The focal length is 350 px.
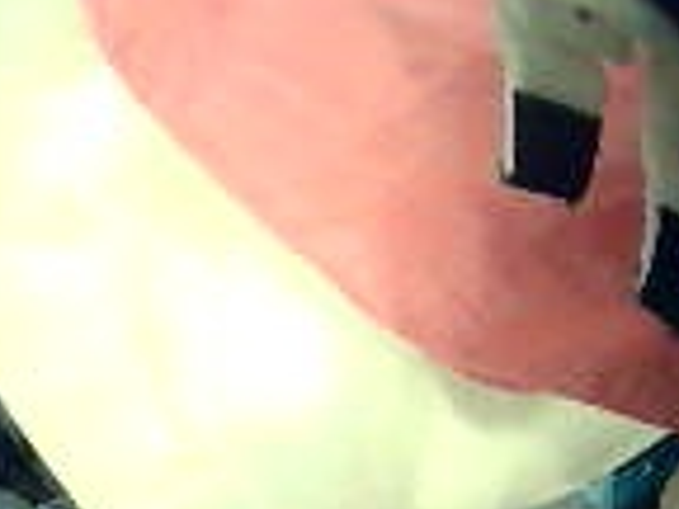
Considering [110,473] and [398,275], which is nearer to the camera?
[398,275]

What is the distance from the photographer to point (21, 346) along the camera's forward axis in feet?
0.742

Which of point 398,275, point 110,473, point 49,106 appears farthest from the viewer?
point 110,473

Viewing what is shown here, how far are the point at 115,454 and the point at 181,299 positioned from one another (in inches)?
6.70

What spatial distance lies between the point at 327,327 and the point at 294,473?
0.366 ft

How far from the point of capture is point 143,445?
228mm

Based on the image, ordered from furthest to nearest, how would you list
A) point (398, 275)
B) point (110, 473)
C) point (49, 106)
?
point (110, 473) > point (49, 106) > point (398, 275)

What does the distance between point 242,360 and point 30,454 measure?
187.8cm

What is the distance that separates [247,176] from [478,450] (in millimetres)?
210

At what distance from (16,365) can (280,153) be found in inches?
12.36

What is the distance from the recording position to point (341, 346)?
21.6 centimetres

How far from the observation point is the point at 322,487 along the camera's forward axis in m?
0.224

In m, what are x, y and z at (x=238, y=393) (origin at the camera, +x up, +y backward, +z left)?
(-0.092, -0.221, 0.064)

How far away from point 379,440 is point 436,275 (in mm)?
123

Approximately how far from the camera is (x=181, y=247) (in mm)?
214

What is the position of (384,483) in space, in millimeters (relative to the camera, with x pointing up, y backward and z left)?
(-148, -222, -43)

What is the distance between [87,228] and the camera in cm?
21.5

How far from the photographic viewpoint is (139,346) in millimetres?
221

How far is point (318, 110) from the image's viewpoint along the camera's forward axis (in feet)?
0.525

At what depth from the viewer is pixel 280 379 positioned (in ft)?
0.718

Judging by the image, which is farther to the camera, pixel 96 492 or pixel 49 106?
pixel 96 492

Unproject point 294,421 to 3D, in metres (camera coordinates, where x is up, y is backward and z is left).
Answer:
(-0.108, -0.220, 0.024)

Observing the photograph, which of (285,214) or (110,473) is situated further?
(110,473)
